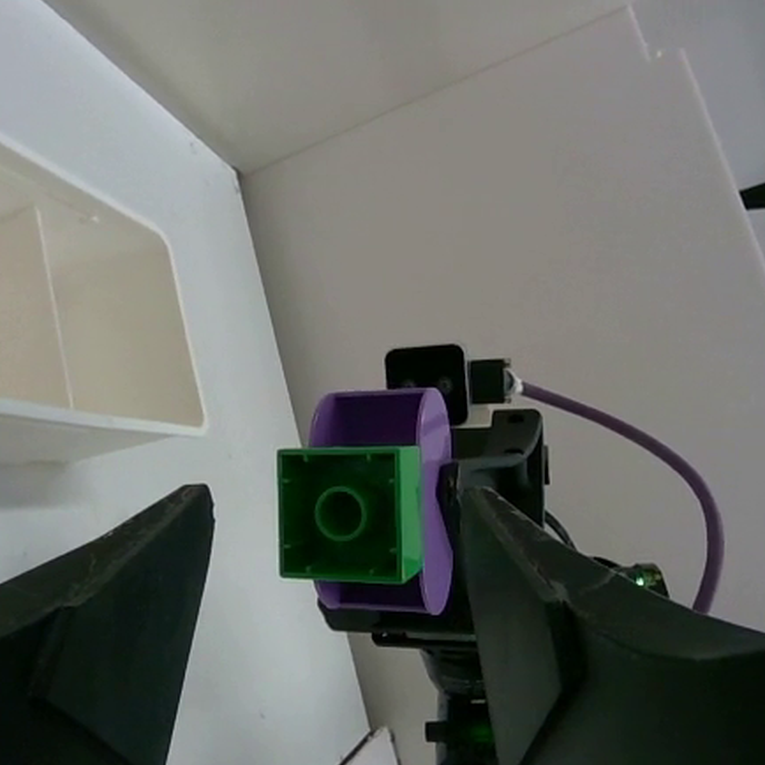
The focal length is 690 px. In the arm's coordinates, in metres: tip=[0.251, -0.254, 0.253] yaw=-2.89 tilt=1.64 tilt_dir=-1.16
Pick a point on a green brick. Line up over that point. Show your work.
Green brick: at (351, 519)
Spot straight below the gripper: left of the picture
Error right in the picture ≈ 0.017 m
Error up in the picture ≈ 0.010 m
Picture right, in the arm's axes = (cos(yaw), sin(yaw)) = (cos(-2.89), sin(-2.89)) = (-0.969, -0.249)
Picture up, in the arm's axes = (-sin(yaw), cos(yaw)) = (0.249, -0.969)
Move = error right × picture right + error up × picture up = 0.017 × (-0.969, -0.249) + 0.010 × (0.249, -0.969) = (-0.014, -0.014) m
Goal = tip + move = (0.251, -0.254) + (-0.014, -0.014) = (0.237, -0.268) m
Distance to move = √((-0.014)² + (-0.014)²) = 0.01980 m
Lined up to begin with (within 0.02 m)? 0.01980 < 0.02, so yes
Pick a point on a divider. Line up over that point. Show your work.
Divider: at (2, 259)
Spot straight below the gripper: left of the picture
Error right in the picture ≈ -0.019 m (measured in the arm's xy plane; from this camera angle, the point appears right of the landing spot)
Error up in the picture ≈ 0.240 m
Picture right, in the arm's axes = (cos(yaw), sin(yaw)) = (cos(-2.89), sin(-2.89)) = (-0.969, -0.249)
Picture up, in the arm's axes = (-sin(yaw), cos(yaw)) = (0.249, -0.969)
Move = error right × picture right + error up × picture up = -0.019 × (-0.969, -0.249) + 0.240 × (0.249, -0.969) = (0.078, -0.228) m
Goal = tip + move = (0.251, -0.254) + (0.078, -0.228) = (0.329, -0.482) m
Distance to move = √(0.078² + (-0.228)²) = 0.241 m
Lined up to begin with (within 0.02 m)? 0.241 ≥ 0.02, so no
